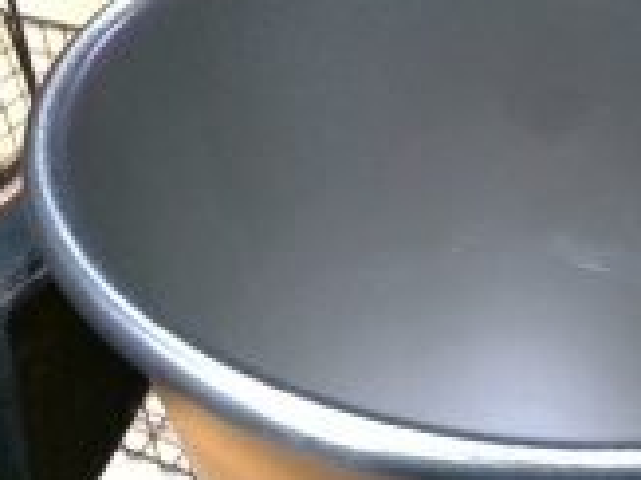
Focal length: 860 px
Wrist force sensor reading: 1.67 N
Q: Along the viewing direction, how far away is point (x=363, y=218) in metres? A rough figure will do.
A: Approximately 0.12 m
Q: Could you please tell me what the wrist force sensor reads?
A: The wrist force sensor reads 1.67 N.
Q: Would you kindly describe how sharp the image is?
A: The image is rather blurry and low in detail.
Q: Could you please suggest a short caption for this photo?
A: Close-up of a grey, rimmed surface
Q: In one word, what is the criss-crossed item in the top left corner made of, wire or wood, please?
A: Wire
